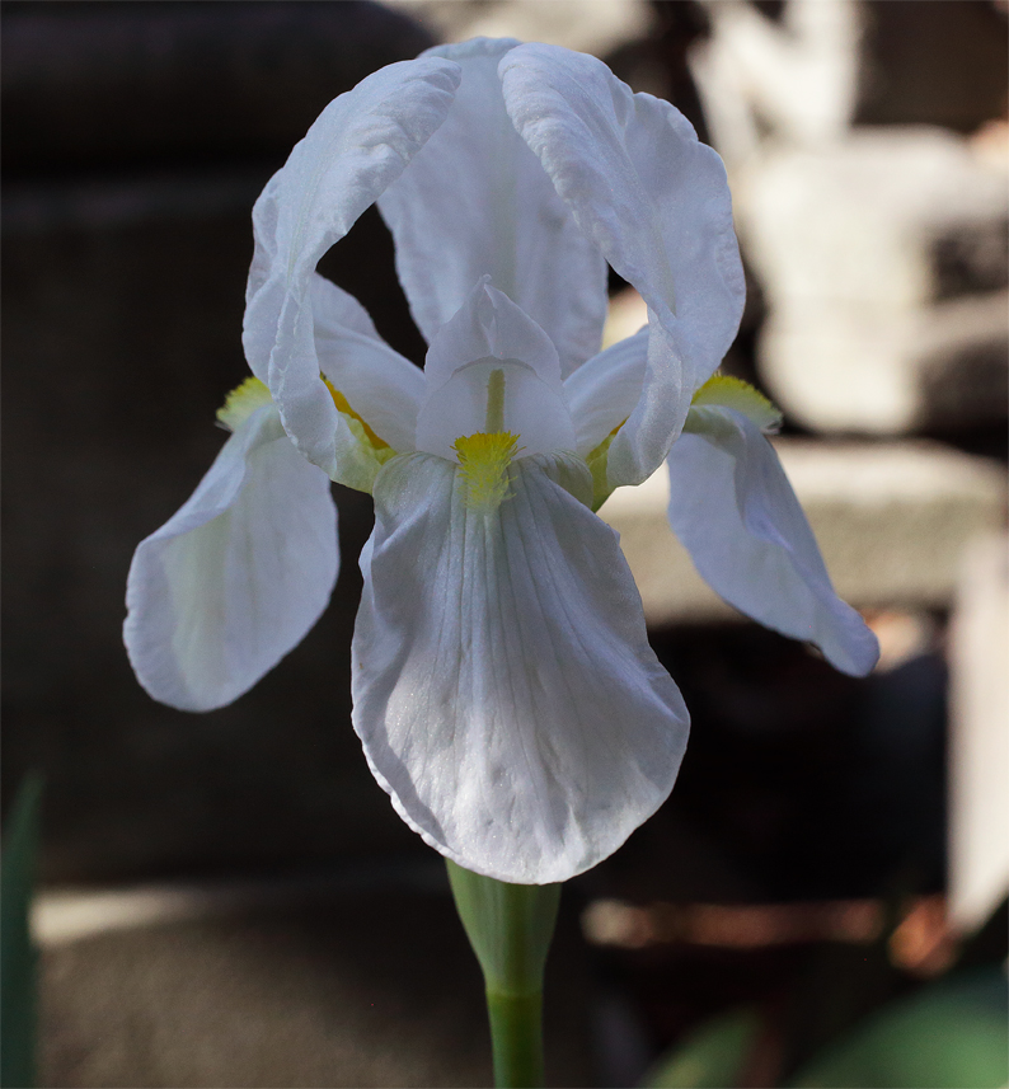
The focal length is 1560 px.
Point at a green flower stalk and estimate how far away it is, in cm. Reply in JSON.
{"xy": [510, 963], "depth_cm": 20.9}
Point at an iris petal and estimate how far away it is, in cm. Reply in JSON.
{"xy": [637, 224], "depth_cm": 19.1}
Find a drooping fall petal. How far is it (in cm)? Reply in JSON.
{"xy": [508, 671], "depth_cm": 18.3}
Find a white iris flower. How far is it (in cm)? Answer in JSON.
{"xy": [488, 453], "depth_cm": 19.9}
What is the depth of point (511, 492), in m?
0.193
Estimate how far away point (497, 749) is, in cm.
18.1
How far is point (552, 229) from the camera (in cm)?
23.7
